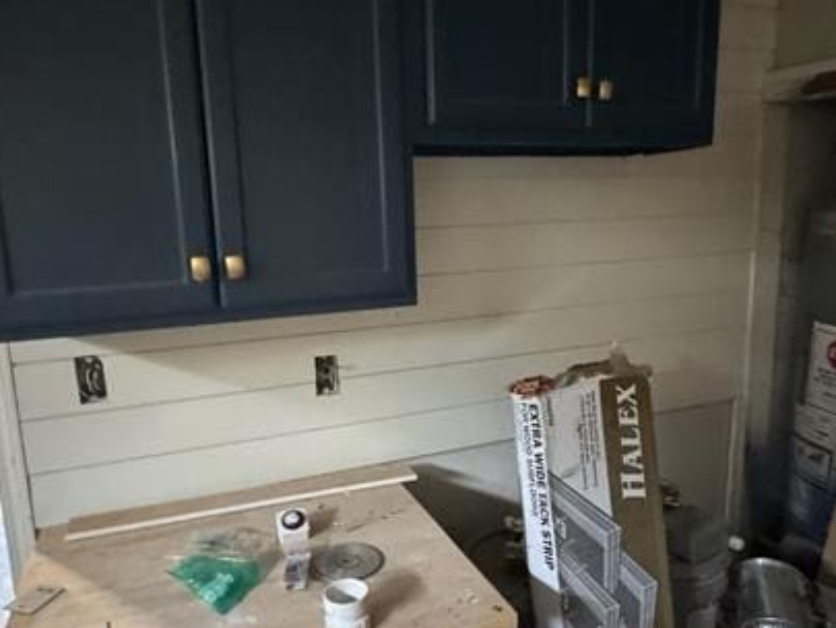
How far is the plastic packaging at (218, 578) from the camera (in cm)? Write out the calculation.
Opposite edges: (256, 533), (194, 598)
True size ≈ 17.5 cm
Size in the image = sqrt((256 - 194)^2 + (598 - 533)^2) = 90 px
Focal length ≈ 620 px
Distance from the camera = focal length * true size / size in the image = 620 * 17.5 / 90 = 120.6 cm
